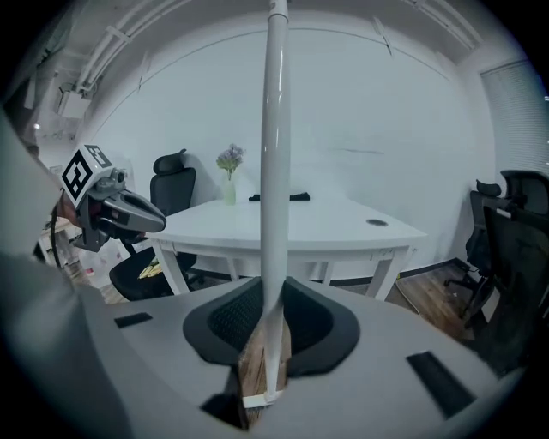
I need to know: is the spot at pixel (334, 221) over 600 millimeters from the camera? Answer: No.
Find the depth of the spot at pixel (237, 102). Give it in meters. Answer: 0.676 meters.
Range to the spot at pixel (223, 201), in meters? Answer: 0.774 meters.
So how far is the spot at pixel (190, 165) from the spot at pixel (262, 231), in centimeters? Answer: 104.4 centimeters.
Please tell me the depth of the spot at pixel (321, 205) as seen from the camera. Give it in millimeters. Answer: 592 millimeters.
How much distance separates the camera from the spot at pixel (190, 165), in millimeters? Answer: 833 millimeters.
